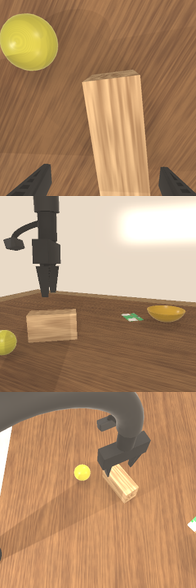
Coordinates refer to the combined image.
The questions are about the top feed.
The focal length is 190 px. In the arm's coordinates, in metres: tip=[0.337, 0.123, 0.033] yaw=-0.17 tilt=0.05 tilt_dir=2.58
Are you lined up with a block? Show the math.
Block: pixel (118, 136)
Where the gripper would land: (108, 143)
Error right in the image ≈ 0.009 m
Error up in the image ≈ 0.009 m
Image right, in the arm's axes = (cos(yaw), sin(yaw)) = (cos(-0.17), sin(-0.17)) = (0.986, -0.169)
Image up, in the arm's axes = (-sin(yaw), cos(yaw)) = (0.169, 0.986)
Move = error right × image right + error up × image up = 0.009 × (0.986, -0.169) + 0.009 × (0.169, 0.986) = (0.010, 0.007) m
Target = tip + move = (0.337, 0.123) + (0.010, 0.007) = (0.347, 0.130) m
Distance to move = √(0.010² + 0.007²) = 0.012 m
Lined up (within 0.02 m)? 0.012 < 0.02, so yes
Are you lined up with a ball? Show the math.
Ball: pixel (28, 41)
Where the gripper would land: (108, 143)
Error right in the image ≈ -0.076 m
Error up in the image ≈ 0.089 m
Image right, in the arm's axes = (cos(yaw), sin(yaw)) = (cos(-0.17), sin(-0.17)) = (0.986, -0.169)
Image up, in the arm's axes = (-sin(yaw), cos(yaw)) = (0.169, 0.986)
Move = error right × image right + error up × image up = -0.076 × (0.986, -0.169) + 0.089 × (0.169, 0.986) = (-0.060, 0.101) m
Target = tip + move = (0.337, 0.123) + (-0.060, 0.101) = (0.277, 0.224) m
Distance to move = √((-0.060)² + 0.101²) = 0.117 m
Lined up (within 0.02 m)? 0.117 ≥ 0.02, so no
